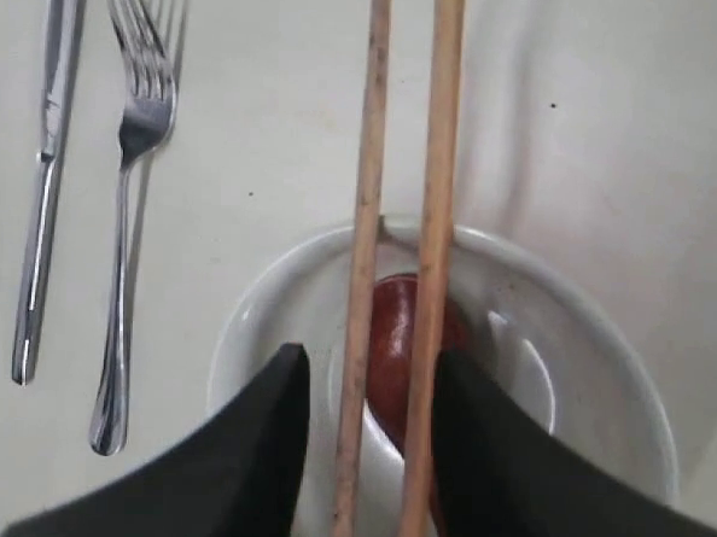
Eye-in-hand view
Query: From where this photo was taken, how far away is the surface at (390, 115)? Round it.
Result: Around 20cm
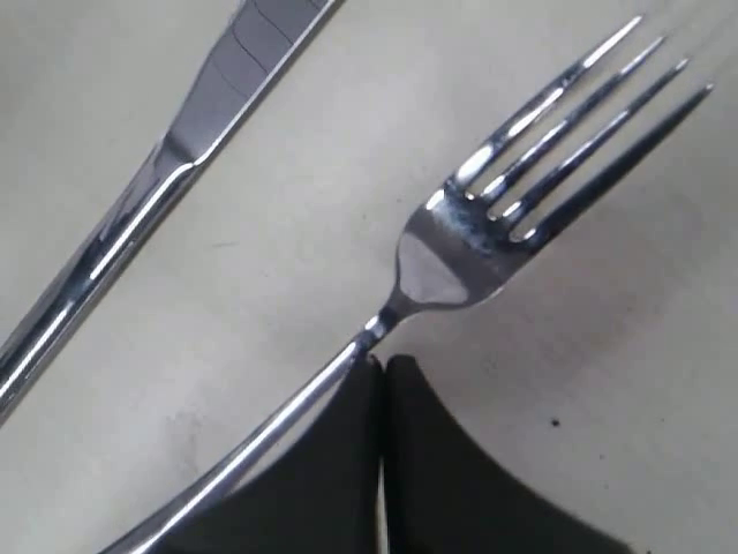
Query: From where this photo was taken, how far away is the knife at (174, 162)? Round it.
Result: Around 14cm
